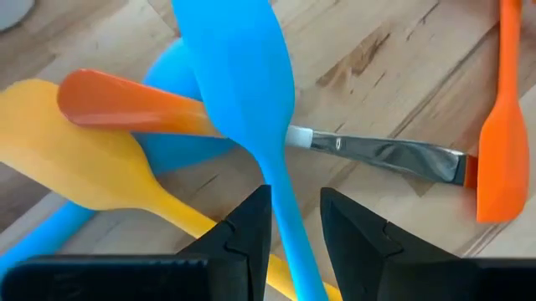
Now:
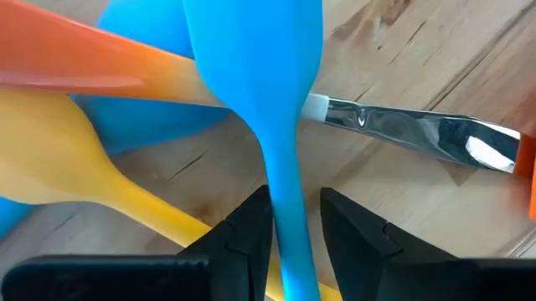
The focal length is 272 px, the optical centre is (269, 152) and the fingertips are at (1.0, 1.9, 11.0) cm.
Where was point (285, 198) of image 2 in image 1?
[283, 204]
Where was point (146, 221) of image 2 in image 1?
[179, 224]
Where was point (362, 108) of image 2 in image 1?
[339, 137]
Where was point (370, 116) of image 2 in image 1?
[346, 143]
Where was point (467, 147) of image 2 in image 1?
[426, 164]
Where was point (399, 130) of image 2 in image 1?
[370, 152]
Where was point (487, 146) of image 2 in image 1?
[442, 164]
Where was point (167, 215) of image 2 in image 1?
[194, 219]
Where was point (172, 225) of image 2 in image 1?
[198, 227]
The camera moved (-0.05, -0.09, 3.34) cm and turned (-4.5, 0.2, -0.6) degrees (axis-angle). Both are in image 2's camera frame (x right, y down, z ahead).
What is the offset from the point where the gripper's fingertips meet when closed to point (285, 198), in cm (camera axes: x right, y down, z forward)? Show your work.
In image 1: (283, 204)
Lens distortion: small
With the camera's turn undone = (283, 204) rotated by (4.5, -0.2, 0.6) degrees = (281, 182)
Disparity in y = 182 − 198 = -16 px
Pixels from centre = 182 − 152 = 30 px
Depth = (focal length × move down − pixels from centre × move ahead) / disparity = (272 × (-0.09) − 30 × 3.34) / (-16) = (-24.48 − 100.2) / (-16) = -124.68 / (-16) = 7.8 cm
Right of the camera = (x − centre x) × depth / focal length = (285 − 269) × 7.8 / 272 = 0.5 cm
Down from the camera = (y − centre y) × depth / focal length = (198 − 152) × 7.8 / 272 = 1.3 cm
From the fingertips = (right, down, depth) − fingertips = (0.5, 1.3, 7.8) − (1.0, 1.9, 11.0) = (-0.5, -0.6, -3.2) cm
Between the fingers? maybe
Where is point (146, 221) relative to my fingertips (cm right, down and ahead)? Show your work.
In image 1: (179, 224)
Lens distortion: small
With the camera's turn undone = (179, 224) rotated by (4.5, -0.2, 0.6) degrees = (179, 201)
Disparity in x = 179 − 146 = 33 px
Pixels from centre = 179 − 269 = -90 px
Depth = (focal length × move right − pixels from centre × move ahead) / disparity = (272 × (-0.05) − (-90) × 3.34) / 33 = (-13.6 − (-300.6)) / 33 = 287 / 33 = 8.7 cm
Right of the camera = (x − centre x) × depth / focal length = (146 − 269) × 8.7 / 272 = -3.9 cm
Down from the camera = (y − centre y) × depth / focal length = (221 − 152) × 8.7 / 272 = 2.2 cm
From the fingertips = (right, down, depth) − fingertips = (-3.9, 2.2, 8.7) − (1.0, 1.9, 11.0) = (-4.9, 0.3, -2.3) cm
Between the fingers? maybe
